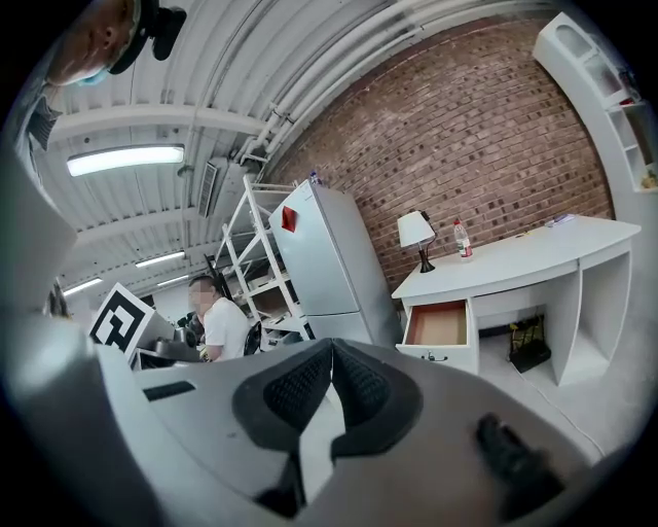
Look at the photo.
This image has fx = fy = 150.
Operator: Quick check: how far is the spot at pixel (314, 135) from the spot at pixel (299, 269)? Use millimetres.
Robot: 1483
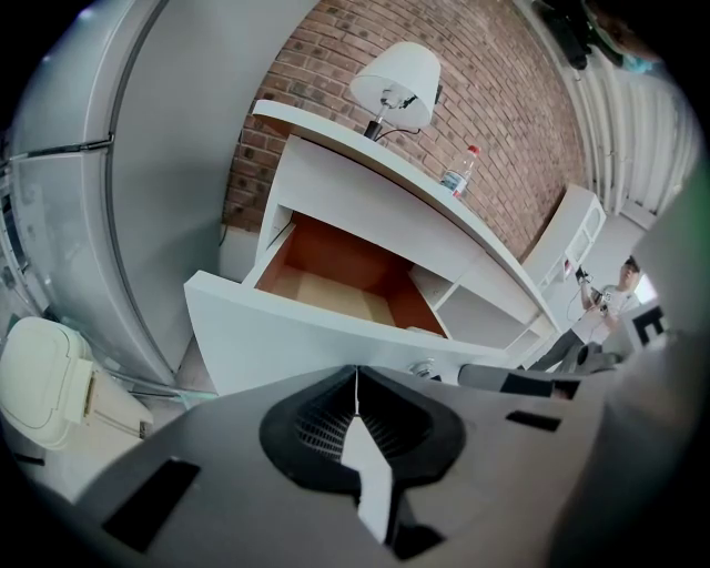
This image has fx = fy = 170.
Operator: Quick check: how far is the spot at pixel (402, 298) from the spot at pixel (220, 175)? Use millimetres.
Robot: 698
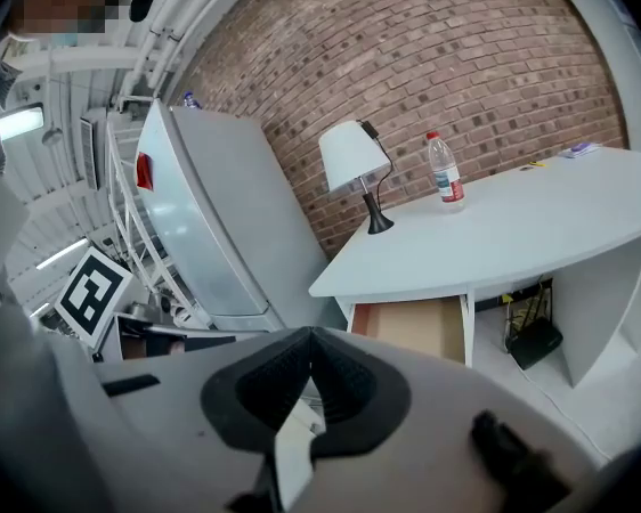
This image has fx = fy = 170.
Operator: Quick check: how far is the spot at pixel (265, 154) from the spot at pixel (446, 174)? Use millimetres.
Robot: 794
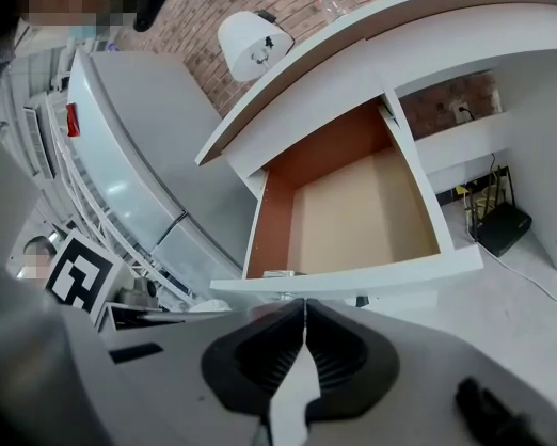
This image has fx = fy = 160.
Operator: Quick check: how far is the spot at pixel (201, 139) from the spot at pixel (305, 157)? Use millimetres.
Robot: 524
